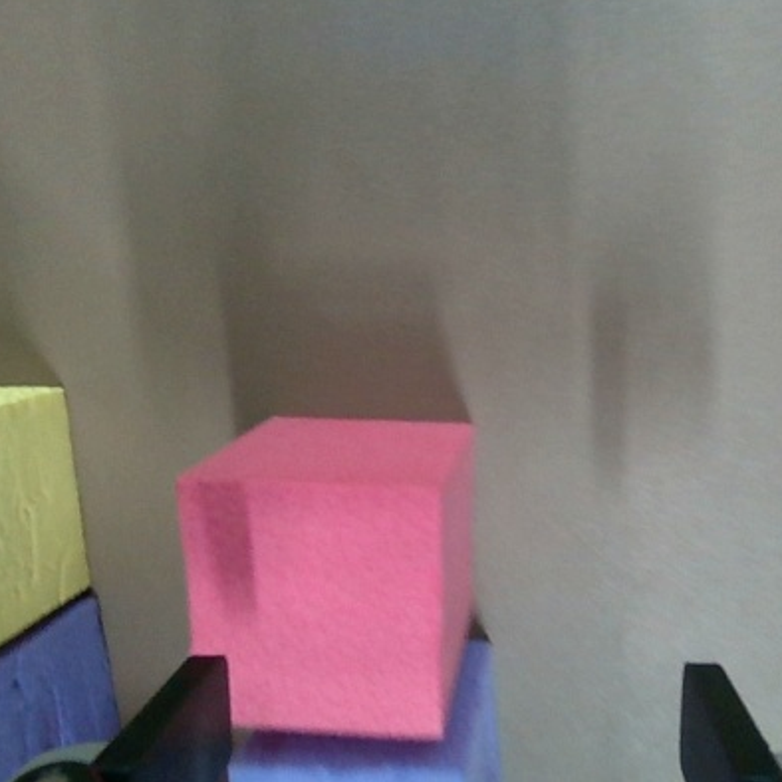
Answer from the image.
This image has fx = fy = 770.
The crimson foam cube seen at x=332, y=572 — how much sideways and how much up or down to line up (centimeters)? Round it.
=> left by 3 and up by 3
